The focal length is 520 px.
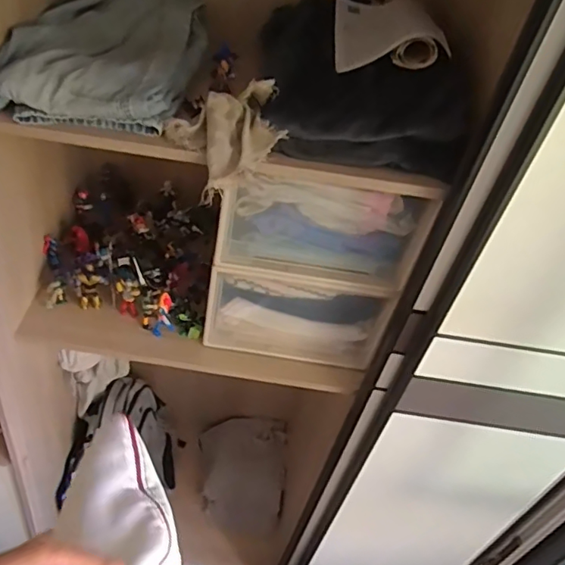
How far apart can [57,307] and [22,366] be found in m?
0.20

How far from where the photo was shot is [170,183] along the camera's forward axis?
1.30 m

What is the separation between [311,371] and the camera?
3.538ft

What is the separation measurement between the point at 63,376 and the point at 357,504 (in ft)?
2.65

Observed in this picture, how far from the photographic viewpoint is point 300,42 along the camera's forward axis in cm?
92.9

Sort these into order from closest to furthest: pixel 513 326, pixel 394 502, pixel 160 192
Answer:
pixel 513 326
pixel 394 502
pixel 160 192

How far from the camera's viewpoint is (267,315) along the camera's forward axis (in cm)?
103.6

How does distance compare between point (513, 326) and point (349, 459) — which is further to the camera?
point (349, 459)

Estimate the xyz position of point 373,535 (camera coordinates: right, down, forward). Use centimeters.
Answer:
(20.4, 59.5, 129.6)

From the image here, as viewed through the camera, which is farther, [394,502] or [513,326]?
[394,502]

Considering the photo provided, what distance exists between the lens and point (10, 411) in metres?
1.16

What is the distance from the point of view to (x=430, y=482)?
1.13 m

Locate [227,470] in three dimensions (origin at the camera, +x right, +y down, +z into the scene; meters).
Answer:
(-0.208, 0.671, 1.884)

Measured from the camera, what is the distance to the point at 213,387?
6.617 ft

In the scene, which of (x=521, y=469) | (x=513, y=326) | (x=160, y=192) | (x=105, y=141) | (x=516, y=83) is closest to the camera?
(x=516, y=83)

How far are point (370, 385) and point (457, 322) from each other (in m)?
0.25

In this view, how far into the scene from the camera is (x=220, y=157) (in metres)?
0.72

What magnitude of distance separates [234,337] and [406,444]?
38.6 cm

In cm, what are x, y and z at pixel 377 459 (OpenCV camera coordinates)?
(18.1, 35.1, 108.9)

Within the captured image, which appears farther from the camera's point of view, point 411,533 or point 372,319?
point 411,533

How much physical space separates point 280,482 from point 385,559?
22.14 inches

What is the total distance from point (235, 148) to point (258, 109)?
90mm

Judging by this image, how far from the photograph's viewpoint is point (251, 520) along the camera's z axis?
1829 millimetres
